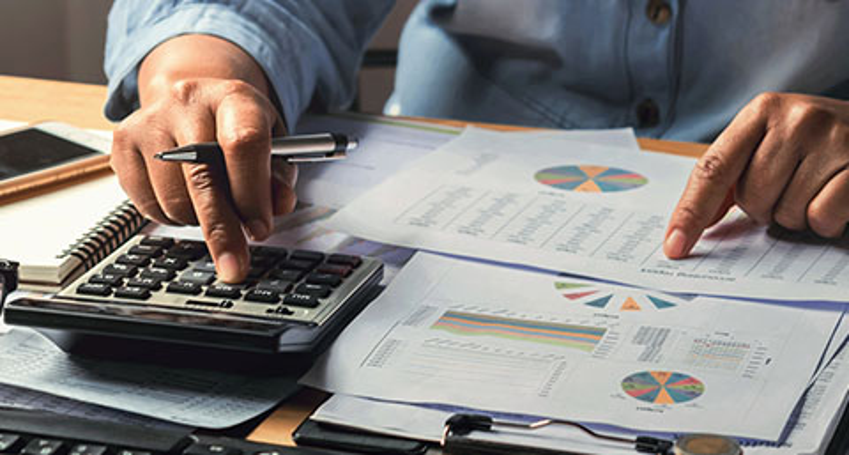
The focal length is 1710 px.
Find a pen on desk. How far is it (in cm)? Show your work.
Location: (276, 149)
Endpoints: (154, 156), (356, 146)
Span in the image = sqrt((356 - 154)**2 + (156 - 146)**2) = 202 px
Real span ~ 13.6 cm
Distance from the camera = focal length * real span / span in the image = 1710 * 13.6 / 202 = 115.1 cm
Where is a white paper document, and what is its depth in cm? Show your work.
Location: (575, 349)
Endpoints: (342, 339), (814, 365)
Span in the image = sqrt((814 - 342)**2 + (365 - 339)**2) = 473 px
Real span ~ 27.4 cm
Distance from the camera = focal length * real span / span in the image = 1710 * 27.4 / 473 = 99.1 cm
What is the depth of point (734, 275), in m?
1.09
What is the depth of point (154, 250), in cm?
105.8
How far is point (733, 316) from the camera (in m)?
1.03
